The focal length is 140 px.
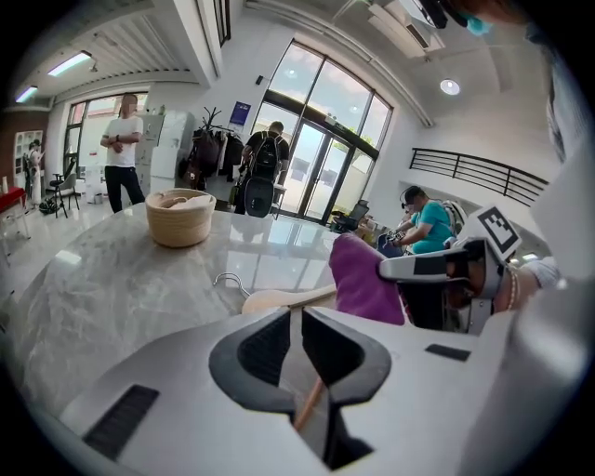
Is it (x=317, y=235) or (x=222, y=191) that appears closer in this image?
(x=317, y=235)

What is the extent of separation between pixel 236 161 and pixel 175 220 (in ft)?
8.454

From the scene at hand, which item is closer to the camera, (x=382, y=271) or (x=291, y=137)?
(x=382, y=271)

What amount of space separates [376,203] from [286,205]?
8.794 ft

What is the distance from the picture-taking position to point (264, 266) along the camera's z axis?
0.313 meters

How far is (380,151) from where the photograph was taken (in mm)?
3378

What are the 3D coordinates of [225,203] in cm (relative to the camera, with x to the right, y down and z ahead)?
(-144.0, -72.2, 265.9)

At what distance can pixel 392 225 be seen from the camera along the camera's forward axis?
425.5cm

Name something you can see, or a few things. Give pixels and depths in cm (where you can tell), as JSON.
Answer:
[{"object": "woven basket", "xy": [181, 215], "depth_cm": 22.7}, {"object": "wooden hanger", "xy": [278, 300]}]

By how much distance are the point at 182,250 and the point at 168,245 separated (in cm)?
3.3

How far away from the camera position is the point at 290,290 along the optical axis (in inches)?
10.52

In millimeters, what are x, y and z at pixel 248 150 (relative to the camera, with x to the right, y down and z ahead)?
(-536, -1012, 1406)

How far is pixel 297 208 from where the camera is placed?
3.552 metres

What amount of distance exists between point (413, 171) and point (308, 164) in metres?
3.589

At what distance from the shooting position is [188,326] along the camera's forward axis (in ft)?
0.450

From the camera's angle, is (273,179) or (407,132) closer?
(273,179)

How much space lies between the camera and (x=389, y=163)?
11.194 feet

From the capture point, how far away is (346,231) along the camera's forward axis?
3.129 m
